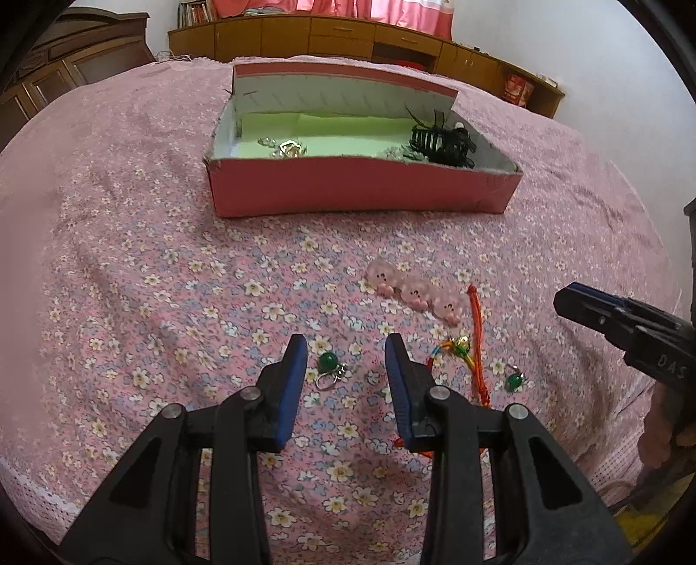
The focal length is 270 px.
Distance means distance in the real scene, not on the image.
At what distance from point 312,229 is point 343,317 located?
67 millimetres

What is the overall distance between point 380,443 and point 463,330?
0.276ft

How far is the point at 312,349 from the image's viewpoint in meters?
0.136

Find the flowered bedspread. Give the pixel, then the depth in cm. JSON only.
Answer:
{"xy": [173, 260], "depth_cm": 14.9}

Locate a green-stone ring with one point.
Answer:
[329, 367]

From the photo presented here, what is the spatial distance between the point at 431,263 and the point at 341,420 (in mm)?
118

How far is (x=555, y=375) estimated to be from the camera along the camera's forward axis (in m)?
0.131

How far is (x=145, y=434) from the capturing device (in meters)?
0.051

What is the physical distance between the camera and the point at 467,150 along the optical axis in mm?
257

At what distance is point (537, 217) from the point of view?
0.242 m

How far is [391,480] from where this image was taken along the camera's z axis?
98 millimetres

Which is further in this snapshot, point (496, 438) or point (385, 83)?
point (385, 83)

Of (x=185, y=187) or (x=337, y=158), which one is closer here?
(x=337, y=158)

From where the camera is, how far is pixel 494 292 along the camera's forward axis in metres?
0.167

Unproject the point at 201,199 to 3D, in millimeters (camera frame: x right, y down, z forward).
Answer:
(-111, -61, 182)

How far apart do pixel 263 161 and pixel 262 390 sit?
0.415 feet

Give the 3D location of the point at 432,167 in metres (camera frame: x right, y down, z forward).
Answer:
(0.063, -0.077, 0.170)

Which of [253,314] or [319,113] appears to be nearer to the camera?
[253,314]

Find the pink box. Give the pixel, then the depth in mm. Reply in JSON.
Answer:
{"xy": [360, 186], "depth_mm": 176}

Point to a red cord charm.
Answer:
[478, 347]

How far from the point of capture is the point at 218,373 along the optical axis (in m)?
0.117
